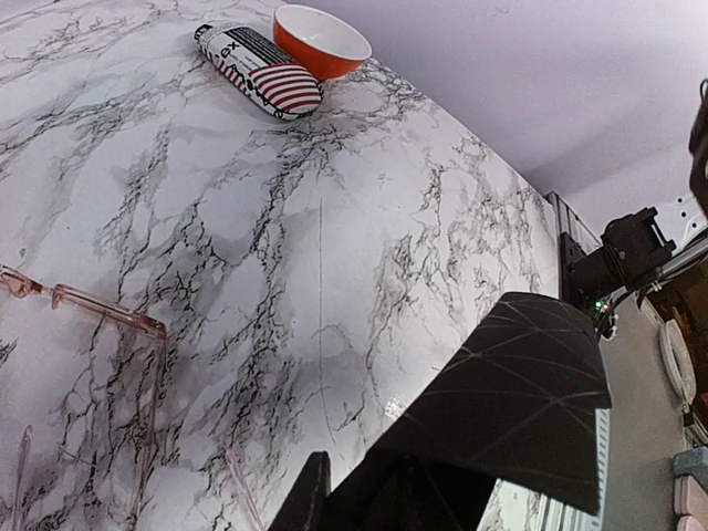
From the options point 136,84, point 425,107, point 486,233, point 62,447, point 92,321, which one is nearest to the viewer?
point 62,447

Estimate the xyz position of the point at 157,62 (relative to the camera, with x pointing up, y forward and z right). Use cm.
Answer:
(20.1, 28.3, -19.4)

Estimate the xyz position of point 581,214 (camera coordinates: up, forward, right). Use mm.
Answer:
(114, 630, 425)

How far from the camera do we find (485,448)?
6.7 centimetres

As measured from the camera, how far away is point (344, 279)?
0.27 meters

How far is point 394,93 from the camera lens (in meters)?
0.47

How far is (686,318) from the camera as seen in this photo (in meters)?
2.12

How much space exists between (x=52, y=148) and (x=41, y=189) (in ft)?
0.13

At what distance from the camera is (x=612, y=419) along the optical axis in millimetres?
371

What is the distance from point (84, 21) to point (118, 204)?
0.876ft

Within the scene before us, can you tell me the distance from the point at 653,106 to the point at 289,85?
22.51 inches

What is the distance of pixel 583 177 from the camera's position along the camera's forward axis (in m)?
0.58

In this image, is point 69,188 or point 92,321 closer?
point 92,321

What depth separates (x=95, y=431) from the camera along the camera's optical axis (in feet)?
0.47

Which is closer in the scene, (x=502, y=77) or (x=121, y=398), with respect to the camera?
(x=121, y=398)

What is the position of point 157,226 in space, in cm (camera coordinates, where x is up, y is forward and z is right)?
(3.0, 21.5, -13.0)

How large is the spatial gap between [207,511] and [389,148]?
0.36 m

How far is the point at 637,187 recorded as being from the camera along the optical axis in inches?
21.60

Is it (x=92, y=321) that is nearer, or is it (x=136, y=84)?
(x=92, y=321)

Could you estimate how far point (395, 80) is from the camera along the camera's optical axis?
492 millimetres

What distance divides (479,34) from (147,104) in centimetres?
48.0

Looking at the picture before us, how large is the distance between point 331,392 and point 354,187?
18.1 centimetres

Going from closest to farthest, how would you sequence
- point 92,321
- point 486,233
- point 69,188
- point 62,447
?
1. point 62,447
2. point 92,321
3. point 69,188
4. point 486,233
